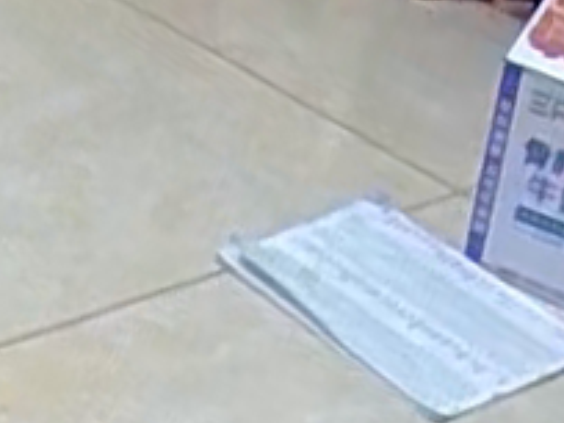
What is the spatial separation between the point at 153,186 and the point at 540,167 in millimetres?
397

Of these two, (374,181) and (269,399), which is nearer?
(269,399)

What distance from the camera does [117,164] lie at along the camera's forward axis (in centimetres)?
164.8

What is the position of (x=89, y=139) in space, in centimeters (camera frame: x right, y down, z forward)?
(-20.0, -7.5, 167.0)

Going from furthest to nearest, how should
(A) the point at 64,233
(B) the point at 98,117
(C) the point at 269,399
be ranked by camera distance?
1. (B) the point at 98,117
2. (A) the point at 64,233
3. (C) the point at 269,399

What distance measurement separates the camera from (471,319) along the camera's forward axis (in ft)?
4.81

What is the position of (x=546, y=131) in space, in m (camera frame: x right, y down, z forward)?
(0.228, -0.069, 1.429)

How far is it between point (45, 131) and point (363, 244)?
37.9cm

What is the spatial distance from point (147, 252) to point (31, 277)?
0.380ft

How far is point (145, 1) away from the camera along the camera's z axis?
2.09 metres

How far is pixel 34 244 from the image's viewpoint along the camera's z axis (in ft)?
4.96

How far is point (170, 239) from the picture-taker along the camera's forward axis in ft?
5.02

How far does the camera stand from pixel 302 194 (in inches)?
64.28

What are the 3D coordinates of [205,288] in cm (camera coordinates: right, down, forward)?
(-6.9, 7.0, 145.5)

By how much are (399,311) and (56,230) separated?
1.100ft

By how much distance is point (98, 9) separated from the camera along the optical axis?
2.06 meters

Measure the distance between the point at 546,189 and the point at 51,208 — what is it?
468 millimetres

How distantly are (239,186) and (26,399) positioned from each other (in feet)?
1.35

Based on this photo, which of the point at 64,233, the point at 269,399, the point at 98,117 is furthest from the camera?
the point at 98,117

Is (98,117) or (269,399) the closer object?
(269,399)

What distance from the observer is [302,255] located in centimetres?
152.4

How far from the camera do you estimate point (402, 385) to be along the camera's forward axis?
137.5 centimetres

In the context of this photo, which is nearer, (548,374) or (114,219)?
(548,374)
